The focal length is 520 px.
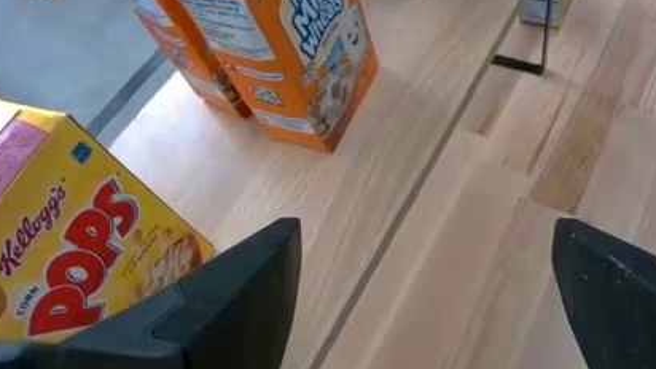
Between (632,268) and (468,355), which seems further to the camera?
(468,355)

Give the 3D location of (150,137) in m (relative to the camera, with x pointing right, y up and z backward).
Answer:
(-0.112, 0.031, -0.342)

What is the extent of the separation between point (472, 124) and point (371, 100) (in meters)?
0.179

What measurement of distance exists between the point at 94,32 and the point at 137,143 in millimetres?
2125

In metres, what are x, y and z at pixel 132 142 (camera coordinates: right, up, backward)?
(-0.124, 0.028, -0.345)

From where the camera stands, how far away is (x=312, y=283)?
0.853 ft

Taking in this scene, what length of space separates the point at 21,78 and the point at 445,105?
2.302 m

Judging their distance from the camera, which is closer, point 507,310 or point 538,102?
point 507,310

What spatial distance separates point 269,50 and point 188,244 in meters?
0.105

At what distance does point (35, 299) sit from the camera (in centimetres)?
20.2

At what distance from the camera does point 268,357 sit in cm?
9.0

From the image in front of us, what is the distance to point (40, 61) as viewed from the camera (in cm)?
219.3

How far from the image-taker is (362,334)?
1.281 feet

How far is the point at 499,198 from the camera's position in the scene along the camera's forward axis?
1.351ft

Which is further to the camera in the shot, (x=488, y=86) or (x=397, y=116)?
(x=488, y=86)

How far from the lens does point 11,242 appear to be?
0.626 ft

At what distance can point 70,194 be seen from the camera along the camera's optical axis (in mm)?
204

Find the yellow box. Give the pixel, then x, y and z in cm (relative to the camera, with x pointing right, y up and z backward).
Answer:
(18, 237), at (-10.6, -1.8, -19.2)
